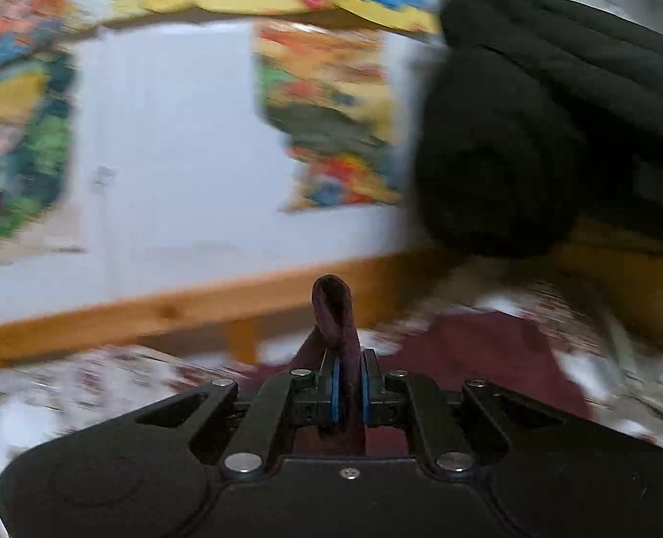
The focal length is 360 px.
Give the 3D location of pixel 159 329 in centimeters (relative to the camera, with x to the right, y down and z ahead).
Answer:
(-25.9, 8.9, 49.7)

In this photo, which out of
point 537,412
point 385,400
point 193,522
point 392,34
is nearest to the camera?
point 193,522

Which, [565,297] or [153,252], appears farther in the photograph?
[153,252]

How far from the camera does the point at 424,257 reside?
25.17 inches

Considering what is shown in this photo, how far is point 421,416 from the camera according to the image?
0.256ft

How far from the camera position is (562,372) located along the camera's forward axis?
37.3 cm

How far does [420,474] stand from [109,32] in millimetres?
731

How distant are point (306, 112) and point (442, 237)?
334 millimetres

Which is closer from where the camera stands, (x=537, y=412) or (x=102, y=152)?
(x=537, y=412)

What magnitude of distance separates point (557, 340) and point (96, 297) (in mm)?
711

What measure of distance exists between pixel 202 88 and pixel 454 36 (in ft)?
1.380

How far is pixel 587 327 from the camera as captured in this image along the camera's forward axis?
17.02 inches

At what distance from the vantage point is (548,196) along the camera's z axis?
14.64 inches

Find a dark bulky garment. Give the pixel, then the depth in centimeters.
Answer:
[563, 131], 33.7 centimeters

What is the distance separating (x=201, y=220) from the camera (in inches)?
22.34

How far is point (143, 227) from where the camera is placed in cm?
53.4

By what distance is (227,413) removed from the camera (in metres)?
0.087

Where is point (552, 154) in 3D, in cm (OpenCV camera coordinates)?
(25.3, -13.4, 34.8)
